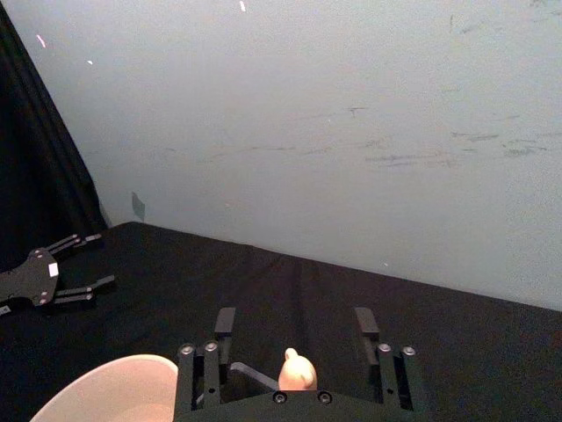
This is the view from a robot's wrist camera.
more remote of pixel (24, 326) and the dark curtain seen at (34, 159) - the dark curtain seen at (34, 159)
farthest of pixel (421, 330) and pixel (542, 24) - pixel (421, 330)
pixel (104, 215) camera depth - 39.6 in
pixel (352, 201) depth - 17.7 in
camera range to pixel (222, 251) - 24.5 in
